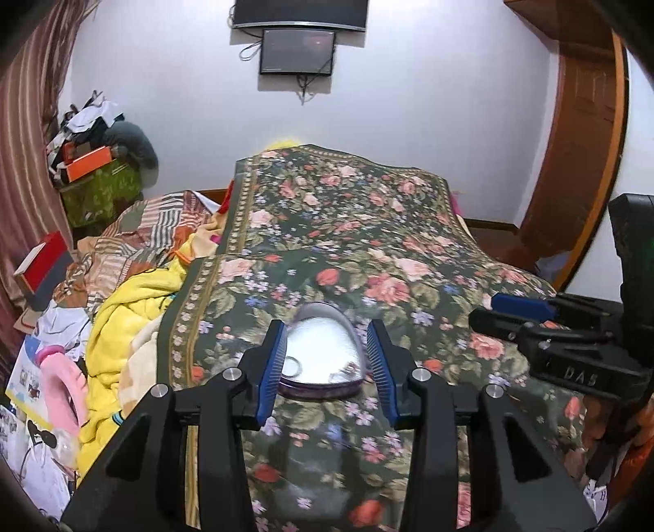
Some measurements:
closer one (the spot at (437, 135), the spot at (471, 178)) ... spot at (437, 135)
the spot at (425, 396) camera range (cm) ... 6.4
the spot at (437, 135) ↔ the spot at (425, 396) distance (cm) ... 177.3
